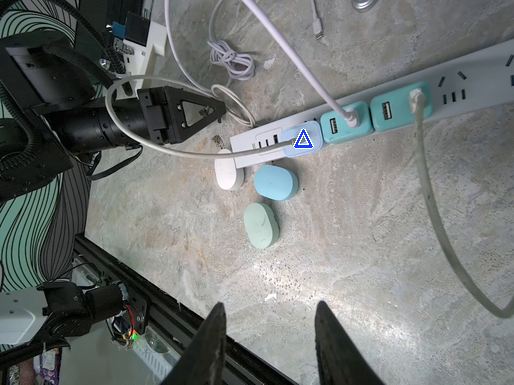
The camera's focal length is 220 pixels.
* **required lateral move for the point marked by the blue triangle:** right
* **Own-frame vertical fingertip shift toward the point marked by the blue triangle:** up
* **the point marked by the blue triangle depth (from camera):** 0.212 m
